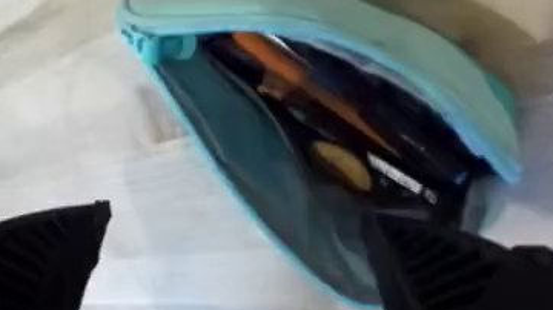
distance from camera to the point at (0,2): 48.4 centimetres
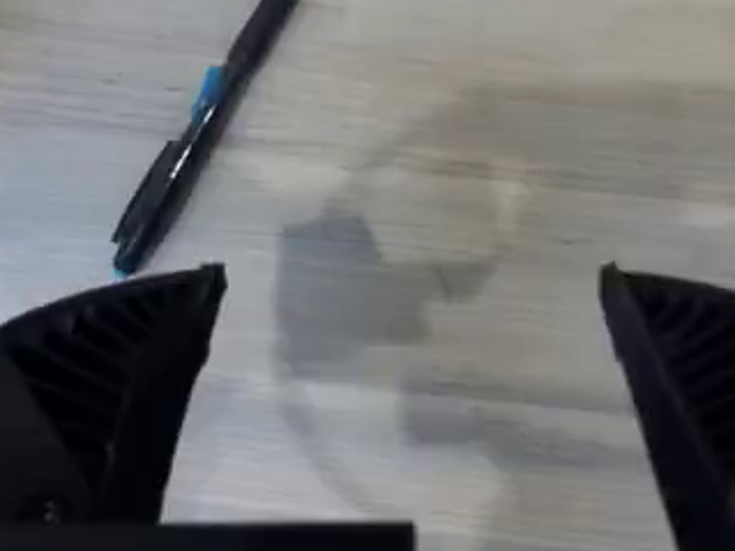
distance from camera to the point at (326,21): 32.7 centimetres
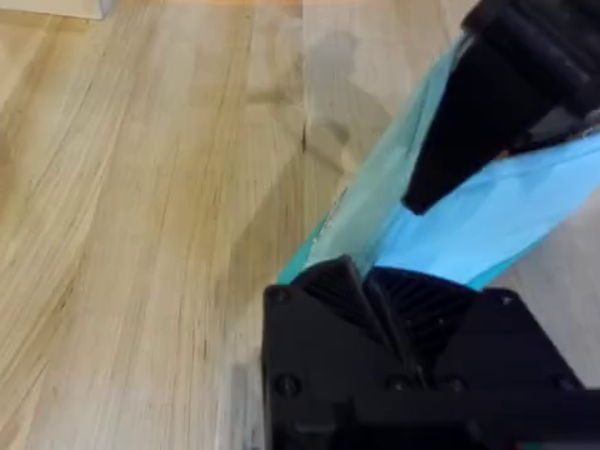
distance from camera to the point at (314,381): 10.8 centimetres
